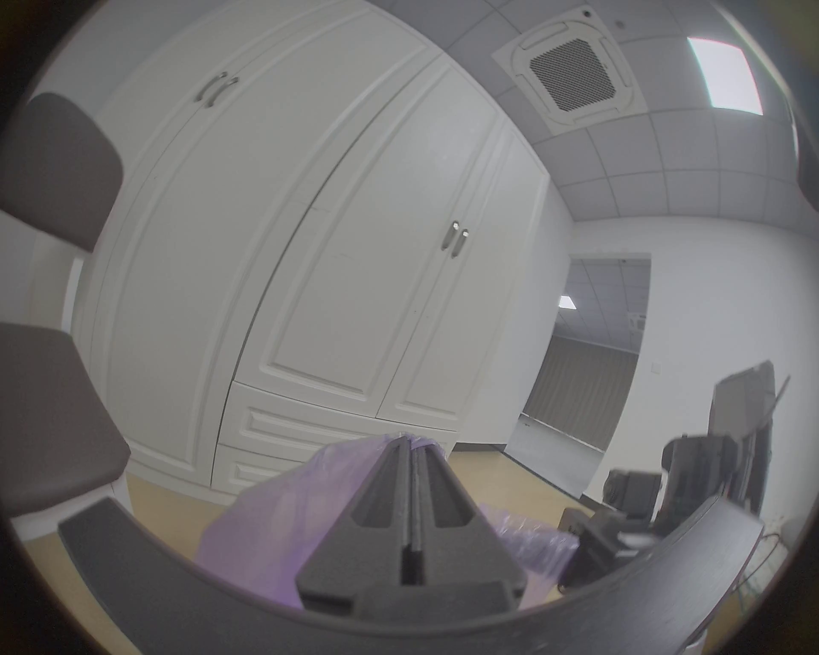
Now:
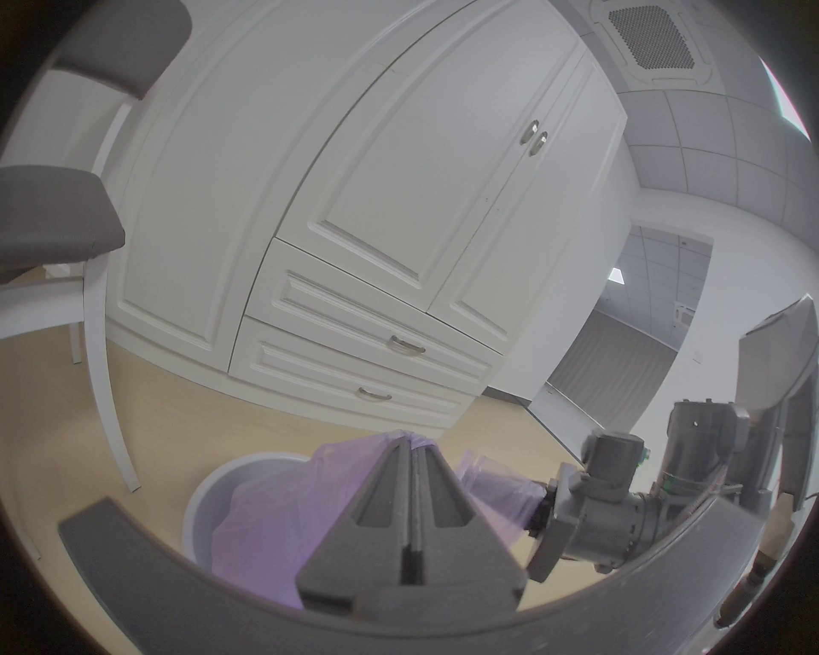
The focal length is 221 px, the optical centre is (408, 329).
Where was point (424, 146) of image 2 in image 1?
[351, 280]
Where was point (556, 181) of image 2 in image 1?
[481, 270]
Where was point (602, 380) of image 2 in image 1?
[576, 400]
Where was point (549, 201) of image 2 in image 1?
[476, 291]
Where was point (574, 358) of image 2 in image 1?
[545, 386]
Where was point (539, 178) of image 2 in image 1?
[464, 274]
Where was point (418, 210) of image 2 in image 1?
[353, 337]
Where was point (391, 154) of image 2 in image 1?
[322, 294]
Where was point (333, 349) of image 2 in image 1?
[299, 460]
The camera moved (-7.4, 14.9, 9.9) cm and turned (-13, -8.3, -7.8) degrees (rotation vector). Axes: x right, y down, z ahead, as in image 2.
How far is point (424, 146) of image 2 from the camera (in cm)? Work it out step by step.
In image 1: (351, 280)
Lens distortion: too large to triangulate
Estimated depth ~ 39.7 cm
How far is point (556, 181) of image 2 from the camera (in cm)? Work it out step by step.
In image 1: (481, 270)
Lens distortion: too large to triangulate
Estimated depth ~ 53.2 cm
